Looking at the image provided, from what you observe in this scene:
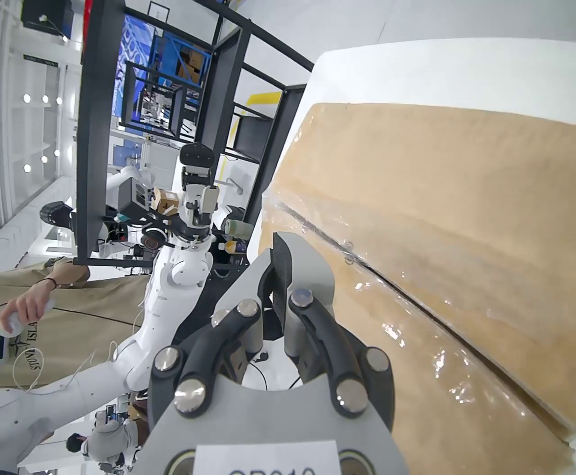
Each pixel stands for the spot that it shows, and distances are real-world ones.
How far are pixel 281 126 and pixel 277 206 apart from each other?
2.869ft

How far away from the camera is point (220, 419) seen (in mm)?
59

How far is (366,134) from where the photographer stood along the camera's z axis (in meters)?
0.19

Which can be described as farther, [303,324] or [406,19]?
[406,19]

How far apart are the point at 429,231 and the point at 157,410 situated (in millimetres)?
164

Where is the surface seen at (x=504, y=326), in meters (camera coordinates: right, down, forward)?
(0.118, 0.044, 0.104)

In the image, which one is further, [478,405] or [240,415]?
[478,405]

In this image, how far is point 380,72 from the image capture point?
367 mm

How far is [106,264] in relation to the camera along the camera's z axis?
0.69m

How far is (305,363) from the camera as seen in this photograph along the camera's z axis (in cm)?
8.3

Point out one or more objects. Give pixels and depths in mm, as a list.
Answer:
- box lid (427, 179): 146 mm

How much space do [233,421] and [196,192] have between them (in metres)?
0.36

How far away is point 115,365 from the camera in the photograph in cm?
49.8

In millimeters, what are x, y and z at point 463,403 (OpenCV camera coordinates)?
(107, 92, 115)

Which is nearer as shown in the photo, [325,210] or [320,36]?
[325,210]

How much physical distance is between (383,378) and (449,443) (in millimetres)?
116

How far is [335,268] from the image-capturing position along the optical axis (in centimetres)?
20.0

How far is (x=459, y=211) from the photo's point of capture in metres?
0.13
